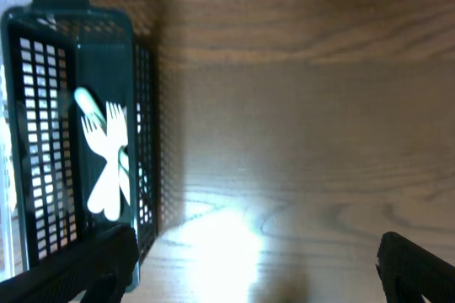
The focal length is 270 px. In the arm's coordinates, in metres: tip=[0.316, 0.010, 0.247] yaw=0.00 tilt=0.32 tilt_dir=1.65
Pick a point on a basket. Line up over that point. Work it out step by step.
Basket: at (73, 47)
Going straight down, the gripper lands at: (262, 155)
Offset right in the image ≈ -0.234 m
Offset up in the image ≈ 0.136 m
Image right, in the arm's axes = (cos(yaw), sin(yaw)) = (cos(0.00), sin(0.00)) = (1.000, 0.000)
Image up, in the arm's axes = (-sin(yaw), cos(yaw)) = (0.000, 1.000)
Move = offset right × image right + offset up × image up = -0.234 × (1.000, 0.000) + 0.136 × (0.000, 1.000) = (-0.234, 0.136) m
Target = tip + move = (0.316, 0.010) + (-0.234, 0.136) = (0.082, 0.146) m
Length of the move = √((-0.234)² + 0.136²) = 0.271 m
Lined up before the move (within 0.02 m)? 0.271 ≥ 0.02, so no
